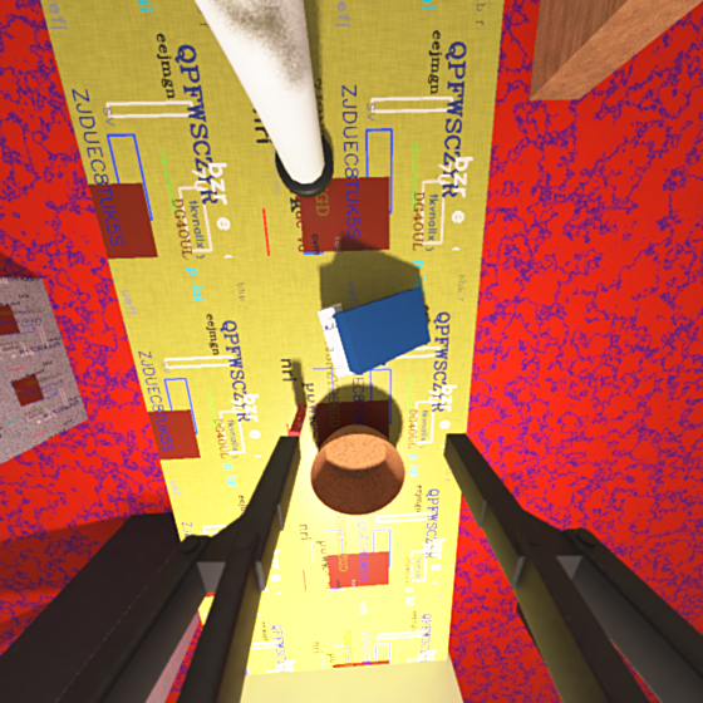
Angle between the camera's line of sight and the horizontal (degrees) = 76
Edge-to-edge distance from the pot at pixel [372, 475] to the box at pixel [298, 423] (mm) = 44
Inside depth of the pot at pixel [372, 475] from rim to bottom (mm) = 71
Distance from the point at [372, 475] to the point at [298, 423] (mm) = 227
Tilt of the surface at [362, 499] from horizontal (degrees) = 72
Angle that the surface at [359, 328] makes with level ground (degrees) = 28
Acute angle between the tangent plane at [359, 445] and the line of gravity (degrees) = 90
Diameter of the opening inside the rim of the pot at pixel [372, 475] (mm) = 175
